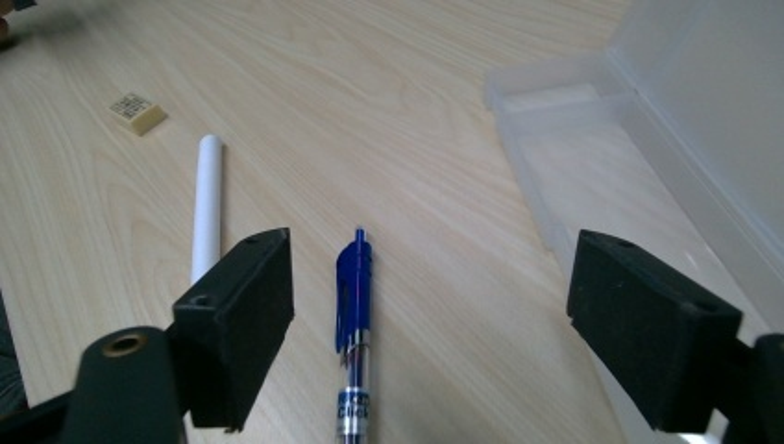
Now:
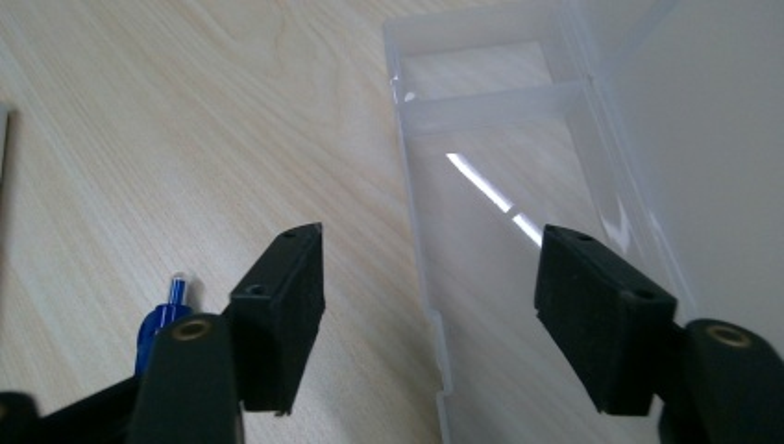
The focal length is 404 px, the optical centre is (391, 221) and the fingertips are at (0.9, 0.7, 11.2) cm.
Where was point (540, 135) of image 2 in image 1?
[605, 134]
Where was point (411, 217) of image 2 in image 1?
[522, 187]
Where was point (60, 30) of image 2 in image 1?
[248, 99]
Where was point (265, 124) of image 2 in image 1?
[402, 142]
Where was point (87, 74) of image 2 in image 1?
[270, 121]
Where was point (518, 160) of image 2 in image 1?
[592, 149]
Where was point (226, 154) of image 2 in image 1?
[377, 160]
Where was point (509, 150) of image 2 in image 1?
[583, 144]
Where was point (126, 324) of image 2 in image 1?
[320, 266]
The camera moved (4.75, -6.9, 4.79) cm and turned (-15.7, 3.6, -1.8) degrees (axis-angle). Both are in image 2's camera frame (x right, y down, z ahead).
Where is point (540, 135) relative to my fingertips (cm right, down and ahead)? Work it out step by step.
Match in image 1: (605, 134)
Lens distortion: small
Corrected for the turn = (605, 134) rotated by (15.7, -3.6, 1.8) degrees = (597, 20)
Parallax in y = 20 - 135 = -115 px
Pixels from centre = 20 - 221 = -201 px
Depth = (focal length × move down - pixels from centre × move ahead) / parallax = (404 × (-6.9) - (-201) × 4.79) / (-115) = (-2787.6 - (-962.79)) / (-115) = -1824.81 / (-115) = 15.9 cm
Right of the camera = (x - centre x) × depth / focal length = (540 - 391) × 15.9 / 404 = 5.9 cm
Down from the camera = (y - centre y) × depth / focal length = (135 - 221) × 15.9 / 404 = -3.4 cm
Offset = (right, down, depth) - fingertips = (5.9, -3.4, 15.9) - (0.9, 0.7, 11.2) = (5.0, -4.1, 4.7) cm
Between the fingers? no
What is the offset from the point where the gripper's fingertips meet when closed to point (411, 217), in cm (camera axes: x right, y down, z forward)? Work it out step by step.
Match in image 1: (522, 187)
Lens distortion: small
Corrected for the turn = (522, 187) rotated by (15.7, -3.6, 1.8) degrees = (504, 76)
Parallax in y = 76 - 217 = -141 px
Pixels from centre = 76 - 221 = -145 px
Depth = (focal length × move down - pixels from centre × move ahead) / parallax = (404 × (-6.9) - (-145) × 4.79) / (-141) = (-2787.6 - (-694.55)) / (-141) = -2093.05 / (-141) = 14.8 cm
Right of the camera = (x - centre x) × depth / focal length = (411 - 391) × 14.8 / 404 = 0.7 cm
Down from the camera = (y - centre y) × depth / focal length = (217 - 221) × 14.8 / 404 = -0.1 cm
Offset = (right, down, depth) - fingertips = (0.7, -0.1, 14.8) - (0.9, 0.7, 11.2) = (-0.2, -0.8, 3.6) cm
Between the fingers? no
